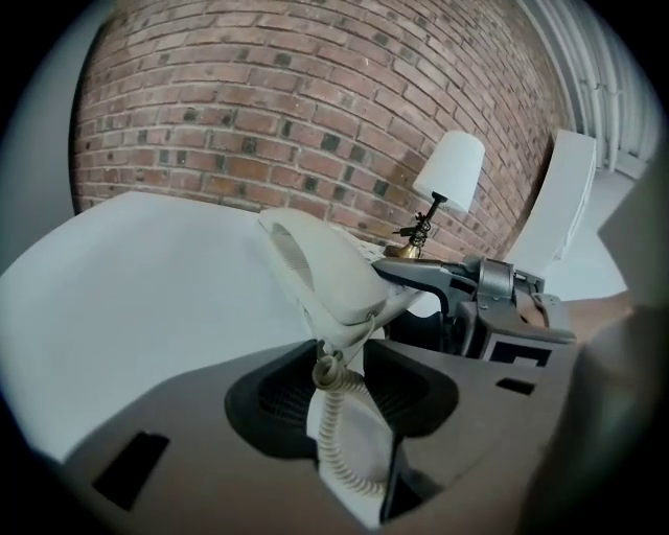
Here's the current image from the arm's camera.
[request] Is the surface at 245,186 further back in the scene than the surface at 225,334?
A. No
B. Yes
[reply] B
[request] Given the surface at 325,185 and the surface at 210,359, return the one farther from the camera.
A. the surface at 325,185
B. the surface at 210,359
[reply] A
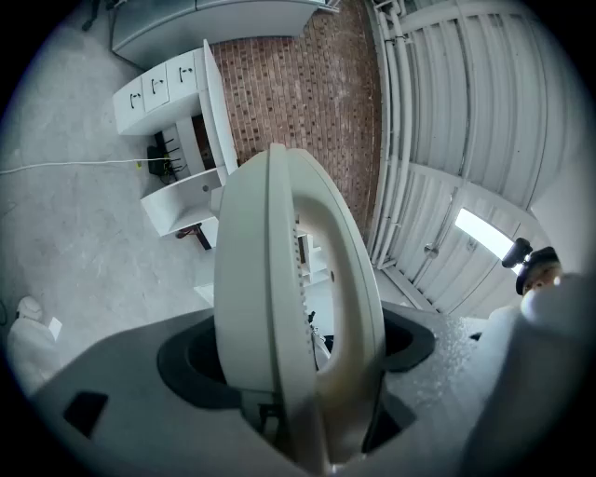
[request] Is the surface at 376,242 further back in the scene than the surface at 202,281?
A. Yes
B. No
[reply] A
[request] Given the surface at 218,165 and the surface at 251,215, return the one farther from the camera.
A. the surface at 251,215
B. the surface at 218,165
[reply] B
